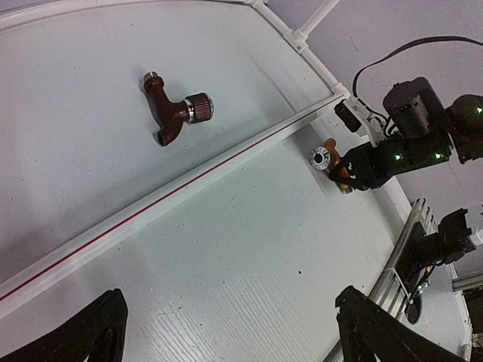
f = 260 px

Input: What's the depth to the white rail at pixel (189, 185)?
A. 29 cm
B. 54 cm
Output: A
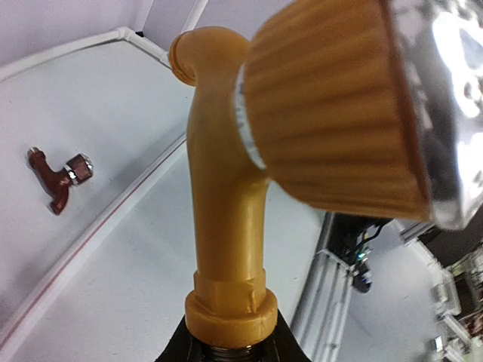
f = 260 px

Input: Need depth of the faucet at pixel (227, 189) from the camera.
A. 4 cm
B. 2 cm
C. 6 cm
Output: C
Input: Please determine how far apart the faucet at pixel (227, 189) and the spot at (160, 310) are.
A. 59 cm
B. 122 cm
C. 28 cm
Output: C
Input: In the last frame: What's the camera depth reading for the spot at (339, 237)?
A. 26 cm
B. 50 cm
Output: B
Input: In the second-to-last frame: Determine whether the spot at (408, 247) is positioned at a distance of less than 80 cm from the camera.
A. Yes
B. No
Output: A
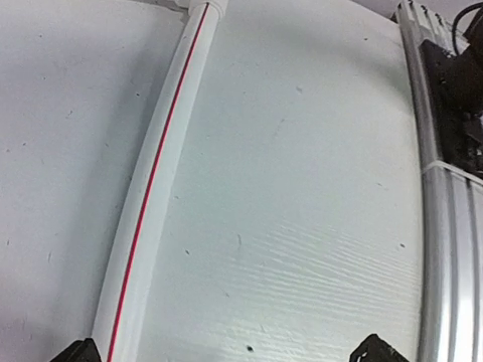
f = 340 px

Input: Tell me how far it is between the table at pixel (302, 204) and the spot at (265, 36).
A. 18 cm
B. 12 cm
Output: A
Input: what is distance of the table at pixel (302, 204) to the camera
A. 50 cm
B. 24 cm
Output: B
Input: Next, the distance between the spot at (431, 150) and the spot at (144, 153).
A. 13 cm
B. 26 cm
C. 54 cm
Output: B
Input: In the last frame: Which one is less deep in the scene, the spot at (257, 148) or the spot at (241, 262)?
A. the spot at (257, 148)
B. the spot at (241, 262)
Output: B
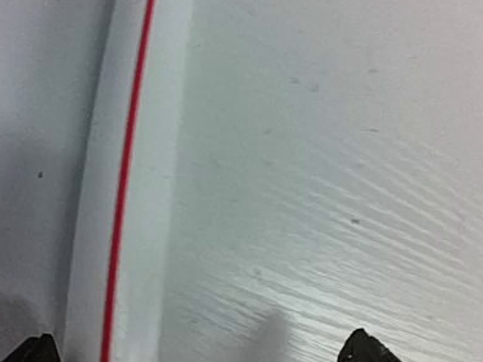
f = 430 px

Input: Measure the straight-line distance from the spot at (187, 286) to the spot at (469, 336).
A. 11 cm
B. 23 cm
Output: A
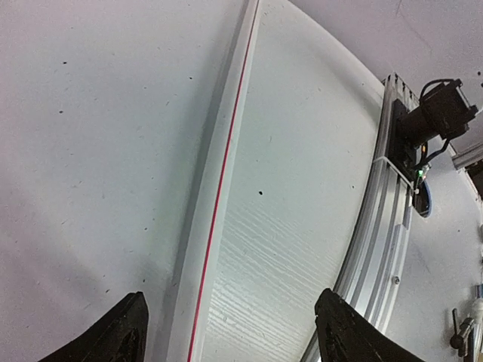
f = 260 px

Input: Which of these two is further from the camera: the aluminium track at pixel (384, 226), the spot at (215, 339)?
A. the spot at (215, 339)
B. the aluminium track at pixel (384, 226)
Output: B
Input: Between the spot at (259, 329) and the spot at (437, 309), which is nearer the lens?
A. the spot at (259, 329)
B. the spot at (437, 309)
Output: A
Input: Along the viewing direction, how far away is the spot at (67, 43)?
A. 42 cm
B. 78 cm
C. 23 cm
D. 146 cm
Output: C
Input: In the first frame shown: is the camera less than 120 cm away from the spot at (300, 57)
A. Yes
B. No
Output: A
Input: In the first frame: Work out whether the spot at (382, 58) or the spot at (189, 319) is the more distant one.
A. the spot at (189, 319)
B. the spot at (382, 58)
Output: B
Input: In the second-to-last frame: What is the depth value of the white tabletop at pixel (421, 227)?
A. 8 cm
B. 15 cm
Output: B
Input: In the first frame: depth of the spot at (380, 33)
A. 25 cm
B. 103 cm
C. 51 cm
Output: C
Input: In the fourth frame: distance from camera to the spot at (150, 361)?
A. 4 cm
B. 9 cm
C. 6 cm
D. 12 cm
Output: D
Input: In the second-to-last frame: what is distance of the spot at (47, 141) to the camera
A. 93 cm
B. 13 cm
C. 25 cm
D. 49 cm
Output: B
